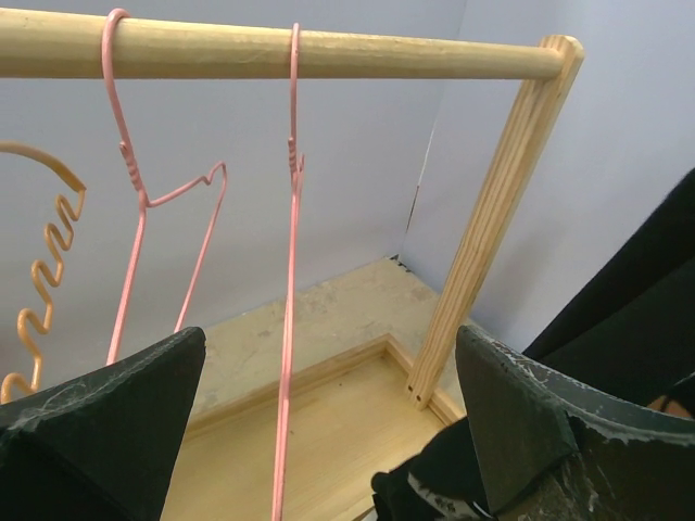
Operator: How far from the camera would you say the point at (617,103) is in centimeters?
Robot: ~65.7cm
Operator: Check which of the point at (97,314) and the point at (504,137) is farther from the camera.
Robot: The point at (97,314)
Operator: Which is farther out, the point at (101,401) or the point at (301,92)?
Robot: The point at (301,92)
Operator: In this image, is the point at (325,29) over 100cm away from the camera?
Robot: No
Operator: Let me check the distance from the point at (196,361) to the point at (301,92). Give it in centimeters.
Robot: ~61.8cm
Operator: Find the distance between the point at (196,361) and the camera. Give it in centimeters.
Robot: ~13.9cm
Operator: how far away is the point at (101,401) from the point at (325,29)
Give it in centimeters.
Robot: ~67.4cm
